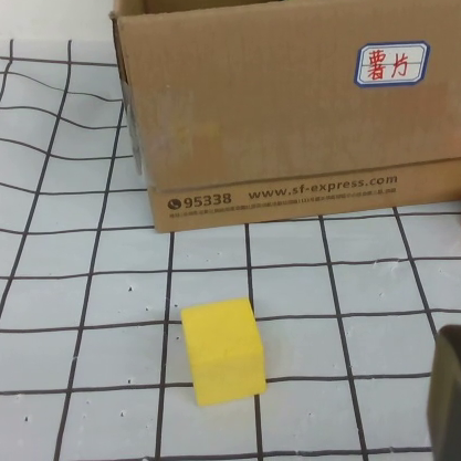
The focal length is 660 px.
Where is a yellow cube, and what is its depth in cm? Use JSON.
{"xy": [223, 344], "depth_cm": 32.4}
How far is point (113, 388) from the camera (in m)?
0.35
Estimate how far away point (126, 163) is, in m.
0.50
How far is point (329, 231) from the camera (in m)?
0.43
